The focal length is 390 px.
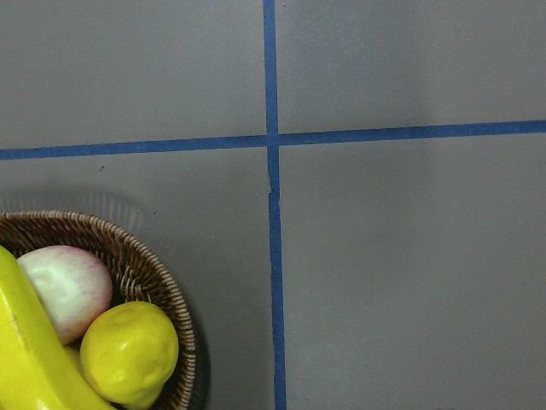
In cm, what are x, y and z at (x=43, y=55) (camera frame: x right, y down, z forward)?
(-21.8, -13.9, 37.0)

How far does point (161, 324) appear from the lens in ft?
0.982

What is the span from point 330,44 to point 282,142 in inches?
3.66

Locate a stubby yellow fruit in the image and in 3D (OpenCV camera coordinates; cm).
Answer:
[128, 350], at (-10.3, 10.3, 27.7)

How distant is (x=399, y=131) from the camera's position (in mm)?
335

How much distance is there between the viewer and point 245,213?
35.0cm

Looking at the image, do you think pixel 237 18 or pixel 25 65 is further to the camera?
pixel 25 65

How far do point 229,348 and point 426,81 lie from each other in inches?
11.32

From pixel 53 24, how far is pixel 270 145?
0.777 feet

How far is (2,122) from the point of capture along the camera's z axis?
37.5 cm

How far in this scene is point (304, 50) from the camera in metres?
0.343

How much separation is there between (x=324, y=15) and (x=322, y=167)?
0.431 feet

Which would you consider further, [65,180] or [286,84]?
[65,180]

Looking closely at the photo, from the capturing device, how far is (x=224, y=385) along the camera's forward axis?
0.352m

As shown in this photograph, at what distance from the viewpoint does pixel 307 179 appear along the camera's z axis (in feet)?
1.126

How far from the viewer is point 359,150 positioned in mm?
338

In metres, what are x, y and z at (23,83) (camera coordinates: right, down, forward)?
(-0.237, -0.114, 0.372)
